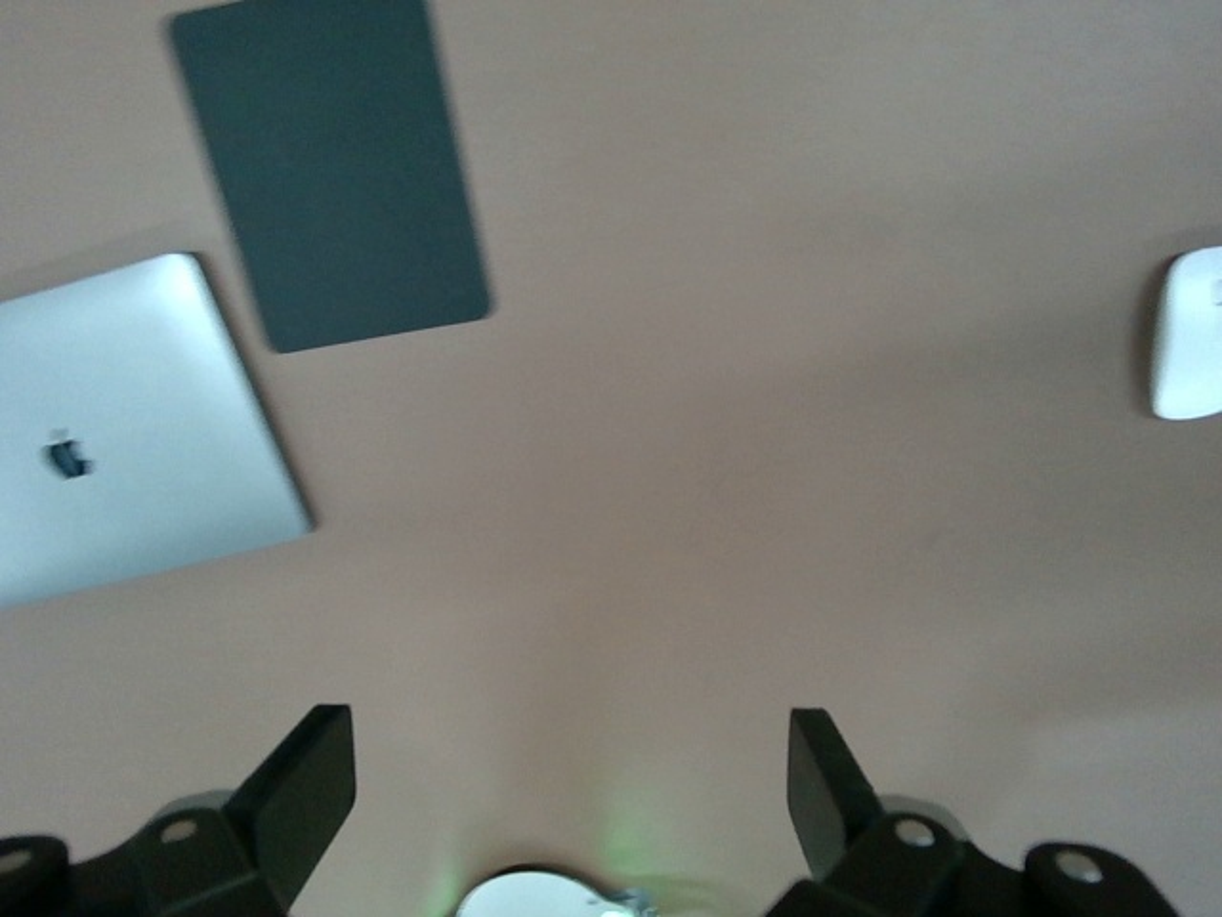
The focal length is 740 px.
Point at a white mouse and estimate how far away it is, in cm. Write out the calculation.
Pixel: (1186, 381)
Edge pixels: (1186, 255), (1186, 417)
Size in the image = 417 - 255 = 162 px
Physical size ≈ 10.8 cm
Distance = focal length * physical size / size in the image = 740 * 10.8 / 162 = 49.3 cm
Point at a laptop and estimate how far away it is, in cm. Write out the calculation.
Pixel: (142, 463)
Edge pixels: (87, 279), (157, 572)
Size in the image = sqrt((157 - 87)^2 + (572 - 279)^2) = 301 px
Physical size ≈ 22.0 cm
Distance = focal length * physical size / size in the image = 740 * 22.0 / 301 = 54.1 cm
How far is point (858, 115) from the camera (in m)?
0.452
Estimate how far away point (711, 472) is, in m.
0.534
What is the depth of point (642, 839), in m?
0.657
